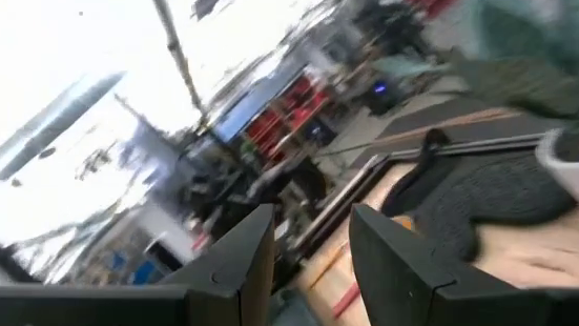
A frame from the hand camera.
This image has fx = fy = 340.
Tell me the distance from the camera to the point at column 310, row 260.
76 cm
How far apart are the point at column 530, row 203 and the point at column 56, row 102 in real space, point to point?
377 cm
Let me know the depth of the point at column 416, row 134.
347 cm
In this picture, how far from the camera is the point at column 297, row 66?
455 cm
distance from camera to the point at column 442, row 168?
57 cm
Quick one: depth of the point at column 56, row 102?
315 cm
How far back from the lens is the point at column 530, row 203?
37 cm
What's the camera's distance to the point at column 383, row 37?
444 cm
